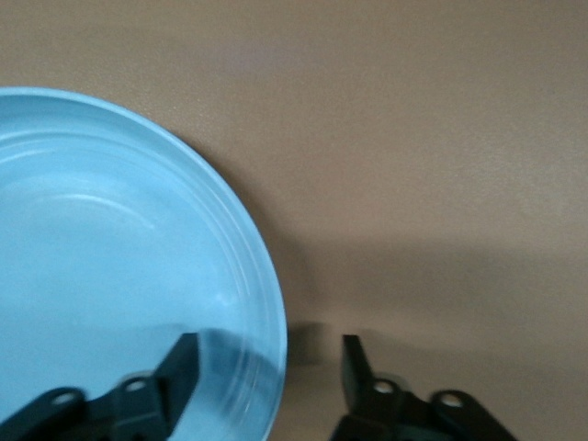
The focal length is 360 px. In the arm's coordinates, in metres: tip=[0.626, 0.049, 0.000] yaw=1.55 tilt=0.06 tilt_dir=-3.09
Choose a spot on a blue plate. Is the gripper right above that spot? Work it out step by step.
Blue plate: at (111, 266)
Where the gripper would land: (272, 351)
Offset right in the image ≈ -0.070 m
Offset up in the image ≈ 0.042 m
Image right, in the arm's axes = (cos(yaw), sin(yaw)) = (cos(1.55), sin(1.55)) = (0.021, 1.000)
Image up, in the arm's axes = (-sin(yaw), cos(yaw)) = (-1.000, 0.021)
Move = offset right · image right + offset up · image up = -0.070 · (0.021, 1.000) + 0.042 · (-1.000, 0.021) = (-0.043, -0.069) m
Goal = tip + move = (0.626, 0.049) + (-0.043, -0.069) = (0.583, -0.020) m
Distance to move = √((-0.043)² + (-0.069)²) = 0.081 m
Lined up (within 0.02 m)? 0.081 ≥ 0.02, so no
